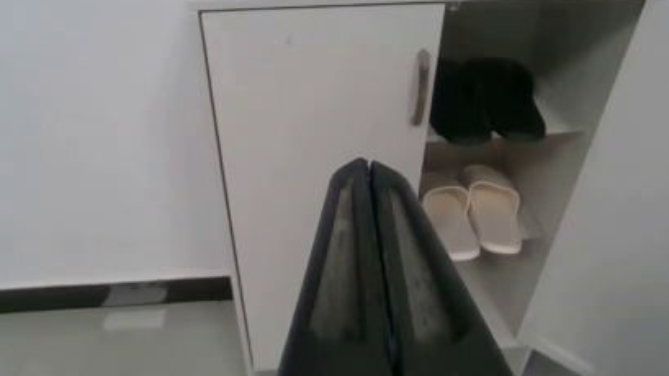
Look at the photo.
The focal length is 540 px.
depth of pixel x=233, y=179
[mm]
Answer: Estimated at 680 millimetres.
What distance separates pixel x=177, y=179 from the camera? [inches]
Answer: That's 39.3 inches.
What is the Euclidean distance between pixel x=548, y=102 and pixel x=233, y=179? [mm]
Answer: It comes to 492 millimetres.
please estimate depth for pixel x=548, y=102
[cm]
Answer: 81.9 centimetres from the camera.
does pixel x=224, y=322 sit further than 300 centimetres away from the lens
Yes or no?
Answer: No
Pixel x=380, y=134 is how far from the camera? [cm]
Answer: About 67.4 centimetres from the camera.
